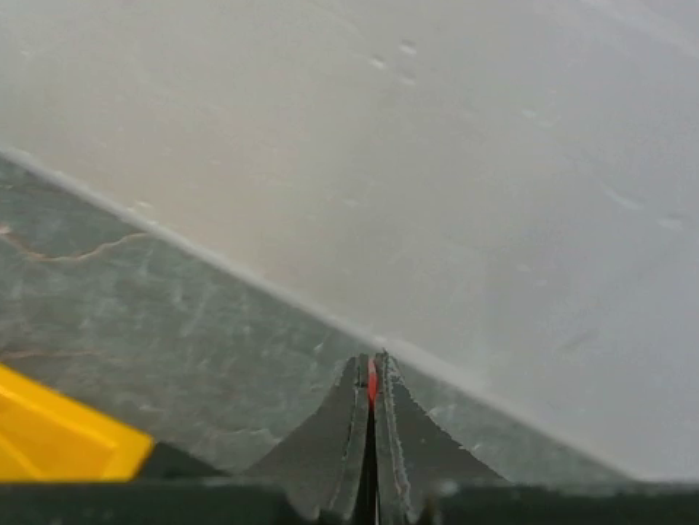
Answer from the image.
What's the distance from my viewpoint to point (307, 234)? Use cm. 34.5 cm
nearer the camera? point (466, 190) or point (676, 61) point (676, 61)
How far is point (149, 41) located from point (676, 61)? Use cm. 22.2 cm
